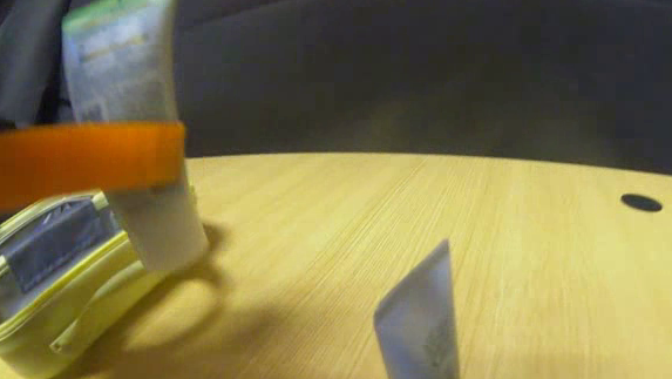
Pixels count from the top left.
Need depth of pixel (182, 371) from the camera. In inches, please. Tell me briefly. 8.7 inches, roughly.
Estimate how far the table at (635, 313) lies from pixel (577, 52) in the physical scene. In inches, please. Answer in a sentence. They're about 16.3 inches apart.
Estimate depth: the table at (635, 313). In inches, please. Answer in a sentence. The table at (635, 313) sits about 7.7 inches away.
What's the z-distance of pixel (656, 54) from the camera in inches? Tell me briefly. 14.6 inches from the camera.
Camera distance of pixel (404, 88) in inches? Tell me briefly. Looks like 22.9 inches.
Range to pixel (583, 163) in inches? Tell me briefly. Somewhere near 20.0 inches.
